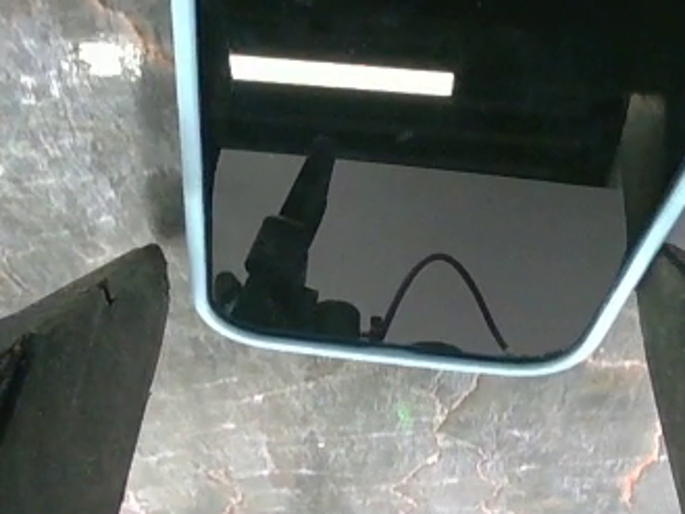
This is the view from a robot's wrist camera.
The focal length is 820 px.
Prompt: How far does the camera sit from point (125, 340)? Answer in centimeters. Format: JSON
Response: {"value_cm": 13.6}

Prompt: Give the depth of point (371, 458) relative to the camera. Answer in centimeters. Format: JSON
Response: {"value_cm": 22.8}

Prompt: how far away is point (78, 211) from the camera in this shot
Answer in centimeters. Format: JSON
Response: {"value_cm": 15.1}

Prompt: Point (209, 377): how much farther than point (48, 286)? Answer in centimeters. Format: JSON
Response: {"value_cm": 2.7}

Prompt: Distance from point (371, 458) to point (125, 340)? Answer in centimeters. Format: JSON
Response: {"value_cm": 10.9}

Prompt: Give me the range from the camera to point (544, 252). Answer in centimeters. Format: JSON
Response: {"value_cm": 13.3}

Prompt: Tell me how far into the scene point (488, 321) sits, measured from the camera. Answer in centimeters. Format: JSON
Response: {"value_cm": 14.9}

